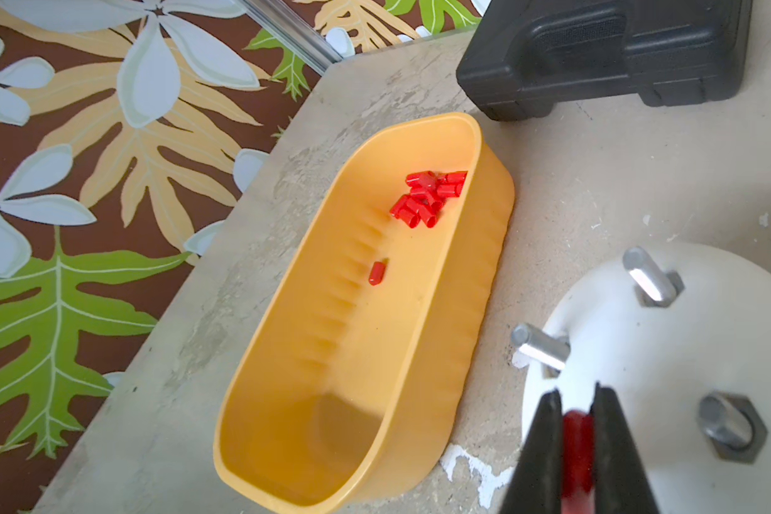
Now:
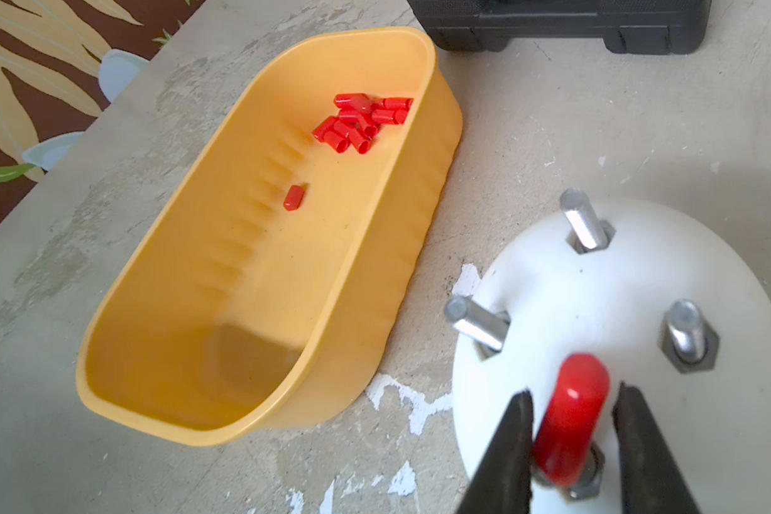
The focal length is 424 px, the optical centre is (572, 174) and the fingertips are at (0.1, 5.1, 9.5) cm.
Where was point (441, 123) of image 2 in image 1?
[492, 195]
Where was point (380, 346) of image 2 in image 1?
[450, 417]
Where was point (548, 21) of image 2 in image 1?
[583, 87]
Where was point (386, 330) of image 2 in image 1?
[454, 401]
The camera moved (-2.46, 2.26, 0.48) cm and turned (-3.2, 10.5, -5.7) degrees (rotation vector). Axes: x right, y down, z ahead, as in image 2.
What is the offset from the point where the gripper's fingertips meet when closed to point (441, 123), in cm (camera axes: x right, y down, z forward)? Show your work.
In image 1: (492, 195)
Lens distortion: small, but non-square pixels can throw off triangulation
Depth by eye: about 28.2 cm
Right of the camera: about -8.8 cm
Down from the camera: about -3.2 cm
From the fingertips = (right, down, depth) - fingertips = (-8.8, -3.2, 28.2) - (0.1, 5.1, 9.5) = (-8.9, -8.3, 18.7) cm
Between the fingers? no
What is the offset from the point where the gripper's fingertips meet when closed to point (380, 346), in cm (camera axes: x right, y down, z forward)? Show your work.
In image 1: (450, 417)
Lens distortion: small, but non-square pixels can throw off triangulation
Depth by eye: about 24.3 cm
Right of the camera: about -11.1 cm
Down from the camera: about 9.2 cm
From the fingertips = (right, down, depth) - fingertips = (-11.1, 9.2, 24.3) - (0.1, 5.1, 9.5) = (-11.2, 4.1, 14.8) cm
Between the fingers? no
